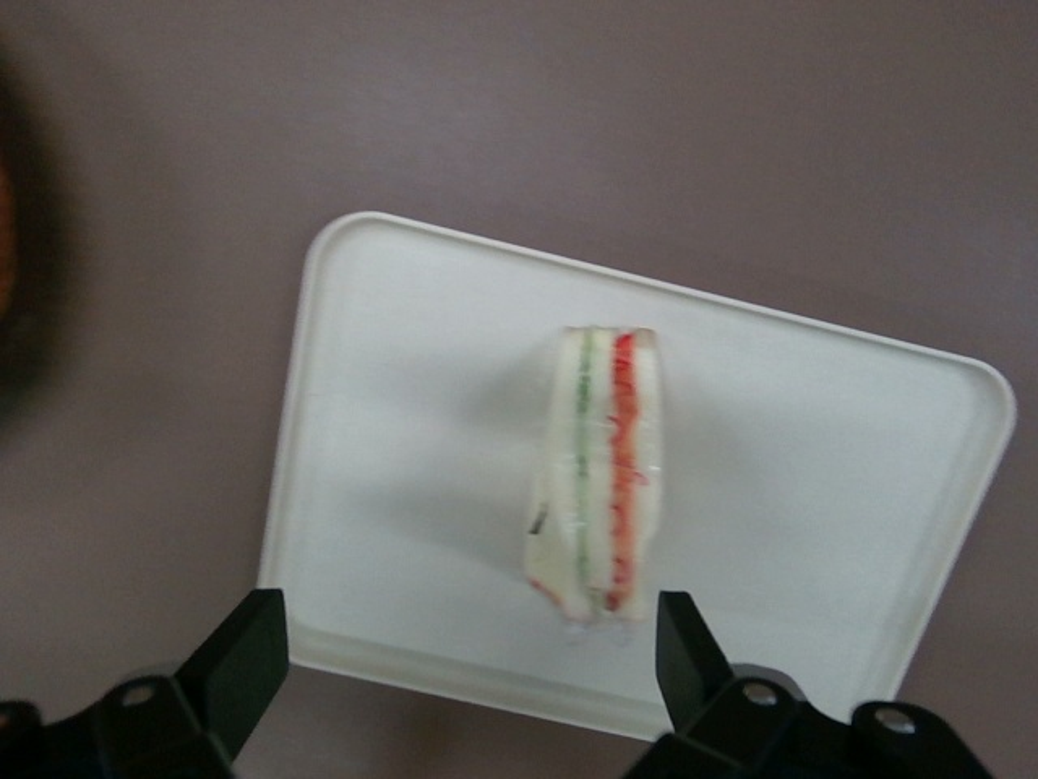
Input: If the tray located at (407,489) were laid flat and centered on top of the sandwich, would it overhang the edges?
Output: yes
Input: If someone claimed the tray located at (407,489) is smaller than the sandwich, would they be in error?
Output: yes
